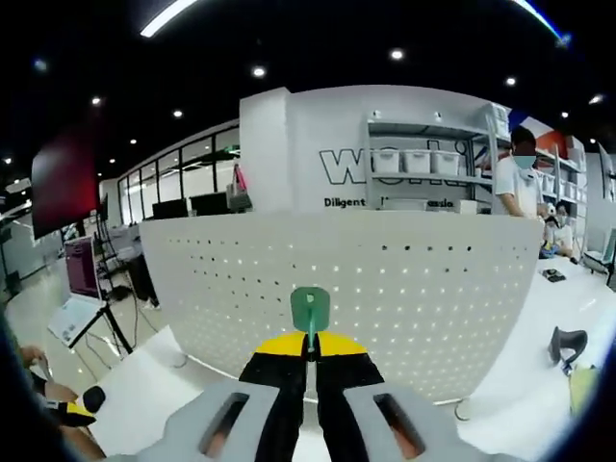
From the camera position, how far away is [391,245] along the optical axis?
202mm

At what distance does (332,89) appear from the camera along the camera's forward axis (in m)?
2.23

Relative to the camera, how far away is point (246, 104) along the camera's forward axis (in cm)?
229.9

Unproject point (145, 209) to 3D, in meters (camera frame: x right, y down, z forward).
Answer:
(-4.498, -0.781, 4.157)

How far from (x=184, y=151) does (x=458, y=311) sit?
4910mm

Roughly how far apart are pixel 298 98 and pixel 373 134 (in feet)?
3.92

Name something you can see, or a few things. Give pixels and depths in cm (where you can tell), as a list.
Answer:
- white table [145,384]
- person [519,189]
- green hook [311,309]: 12.0 cm
- white perforated mounting plate [386,289]: 21.5 cm

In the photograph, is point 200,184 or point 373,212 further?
point 200,184

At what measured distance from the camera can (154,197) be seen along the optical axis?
4.03m

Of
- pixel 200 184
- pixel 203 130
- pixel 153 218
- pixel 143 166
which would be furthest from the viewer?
pixel 143 166

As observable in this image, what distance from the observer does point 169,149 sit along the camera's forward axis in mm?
3625

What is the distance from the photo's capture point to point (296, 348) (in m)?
0.08

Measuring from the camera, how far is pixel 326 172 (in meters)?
2.53

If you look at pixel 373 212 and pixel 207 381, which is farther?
pixel 207 381

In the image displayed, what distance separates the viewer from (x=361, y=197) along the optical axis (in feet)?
8.21

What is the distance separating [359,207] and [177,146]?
4135 millimetres

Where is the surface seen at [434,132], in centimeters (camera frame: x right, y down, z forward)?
(142.9, -122.5, 180.9)

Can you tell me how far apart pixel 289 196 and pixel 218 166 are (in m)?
1.97
